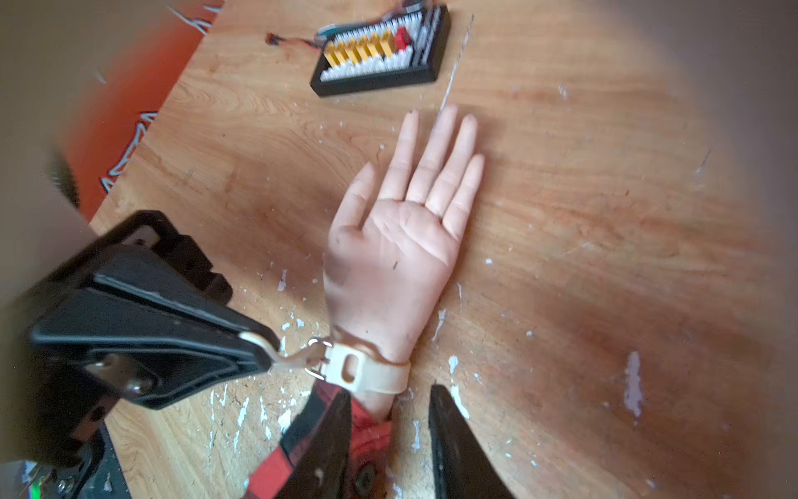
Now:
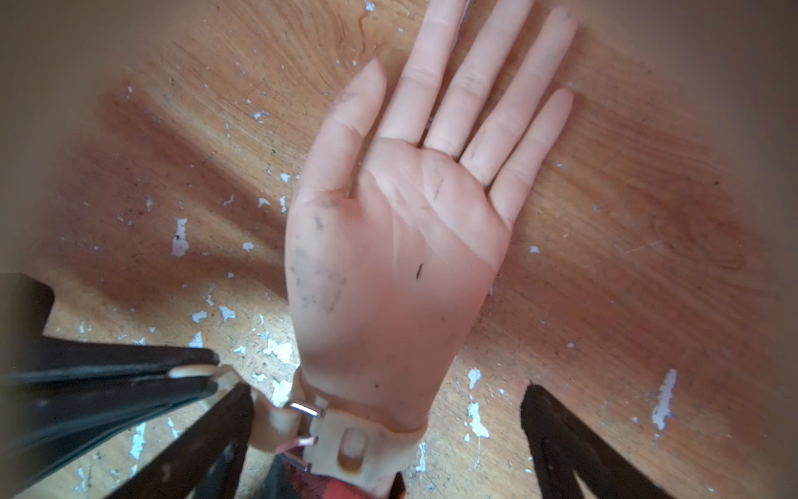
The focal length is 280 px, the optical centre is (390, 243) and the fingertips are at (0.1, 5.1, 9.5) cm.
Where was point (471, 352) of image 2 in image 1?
[449, 342]
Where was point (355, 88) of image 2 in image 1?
[359, 176]
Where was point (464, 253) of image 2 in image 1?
[423, 254]
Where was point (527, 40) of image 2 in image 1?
[455, 136]
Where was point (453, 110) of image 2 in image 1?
[417, 179]
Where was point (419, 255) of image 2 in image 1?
[396, 256]
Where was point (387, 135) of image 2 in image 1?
[381, 198]
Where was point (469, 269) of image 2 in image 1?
[426, 262]
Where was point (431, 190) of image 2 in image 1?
[403, 221]
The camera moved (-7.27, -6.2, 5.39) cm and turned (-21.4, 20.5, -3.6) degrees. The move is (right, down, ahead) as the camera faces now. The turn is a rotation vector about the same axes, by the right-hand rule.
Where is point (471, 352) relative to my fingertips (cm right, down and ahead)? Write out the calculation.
In image 1: (449, 342)
Lens distortion: small
With the camera's turn undone = (449, 342) rotated by (21.4, -20.5, 3.6) degrees = (343, 232)
Parallax in x = 343 − 471 = -128 px
Pixels from centre = 343 − 390 = -47 px
Depth = (focal length × move right − pixels from centre × move ahead) ÷ parallax = (280 × (-7.27) − (-47) × 5.39) ÷ (-128) = (-2035.6 − (-253.33)) ÷ (-128) = -1782.27 ÷ (-128) = 13.9 cm
Right of the camera ≈ 4.1 cm
Down from the camera ≈ 5.1 cm
From the fingertips = (right, down, depth) − fingertips = (4.1, 5.1, 13.9) − (0.1, 5.1, 9.5) = (4.0, 0.0, 4.4) cm
Between the fingers? no
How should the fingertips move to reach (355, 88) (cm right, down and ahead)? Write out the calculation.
In image 1: (359, 176)
Lens distortion: small
With the camera's turn undone = (359, 176) rotated by (21.4, -20.5, 3.6) degrees = (239, 22)
Parallax in x = 239 − 355 = -116 px
Pixels from centre = 239 − 390 = -151 px
Depth = (focal length × move right − pixels from centre × move ahead) ÷ parallax = (280 × (-7.27) − (-151) × 5.39) ÷ (-116) = (-2035.6 − (-813.89)) ÷ (-116) = -1221.71 ÷ (-116) = 10.5 cm
Right of the camera ≈ -1.3 cm
Down from the camera ≈ -5.4 cm
From the fingertips = (right, down, depth) − fingertips = (-1.3, -5.4, 10.5) − (0.1, 5.1, 9.5) = (-1.4, -10.5, 1.0) cm
Between the fingers? no
